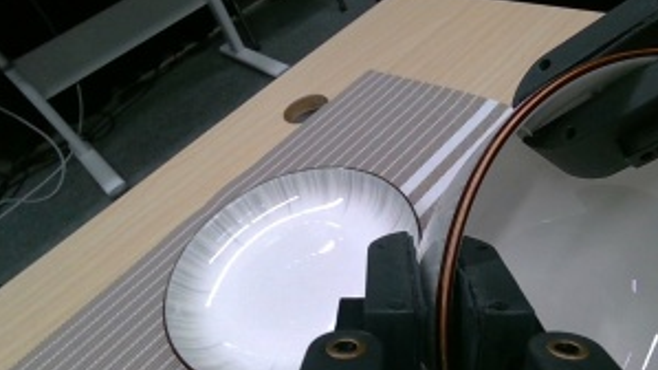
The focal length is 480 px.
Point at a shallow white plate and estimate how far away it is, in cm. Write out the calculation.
Pixel: (269, 267)
Endpoints: (191, 369), (360, 172)
Apparent size = sqrt((360 - 191)^2 + (369 - 172)^2) = 260 px
Actual size ≈ 17.9 cm
Distance = focal length * actual size / apparent size = 480 * 17.9 / 260 = 33.0 cm
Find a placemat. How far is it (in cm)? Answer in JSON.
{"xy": [401, 128], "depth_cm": 43.5}
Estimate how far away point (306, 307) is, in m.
0.324
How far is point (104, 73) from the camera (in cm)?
197.6
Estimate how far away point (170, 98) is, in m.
2.012
